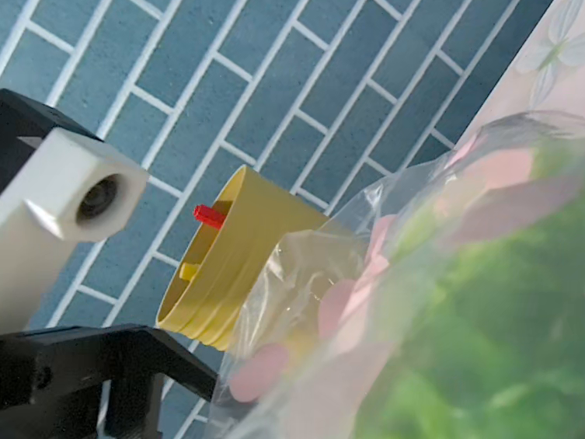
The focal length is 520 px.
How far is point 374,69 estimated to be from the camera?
0.517m

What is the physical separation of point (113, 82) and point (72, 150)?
34.9 centimetres

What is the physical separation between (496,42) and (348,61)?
0.152 metres

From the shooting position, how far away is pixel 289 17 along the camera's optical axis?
0.500m

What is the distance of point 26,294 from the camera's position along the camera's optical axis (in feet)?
0.654

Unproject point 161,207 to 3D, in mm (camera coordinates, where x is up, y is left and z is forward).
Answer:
(10, 117, 568)

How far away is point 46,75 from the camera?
20.53 inches

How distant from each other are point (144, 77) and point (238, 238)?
23.6cm

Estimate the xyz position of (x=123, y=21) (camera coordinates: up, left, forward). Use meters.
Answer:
(0.155, 0.131, 0.504)

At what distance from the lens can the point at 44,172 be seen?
0.194 meters

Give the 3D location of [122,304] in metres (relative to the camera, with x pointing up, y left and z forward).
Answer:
(-0.082, 0.160, 0.603)

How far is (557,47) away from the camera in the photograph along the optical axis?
38.8 centimetres

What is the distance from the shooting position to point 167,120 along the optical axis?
21.08 inches

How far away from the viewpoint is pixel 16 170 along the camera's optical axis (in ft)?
0.661

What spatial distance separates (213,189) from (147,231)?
0.074 meters

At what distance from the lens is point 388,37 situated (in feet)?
1.655
